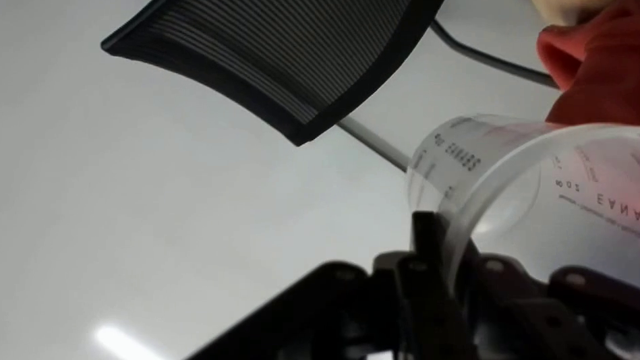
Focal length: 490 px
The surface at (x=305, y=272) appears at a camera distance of 109.8 cm.
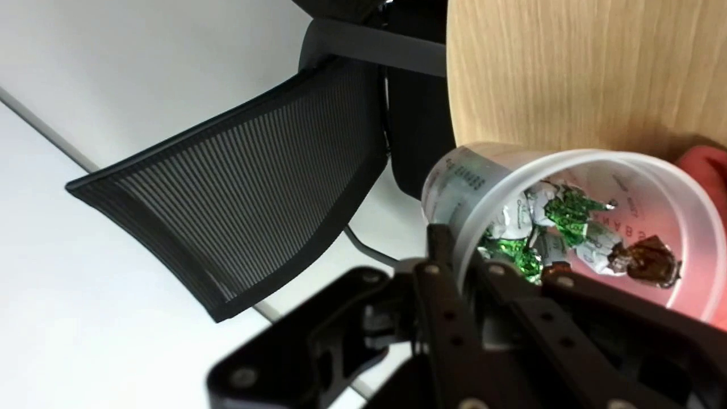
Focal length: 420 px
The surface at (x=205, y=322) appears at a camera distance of 93.7 cm.
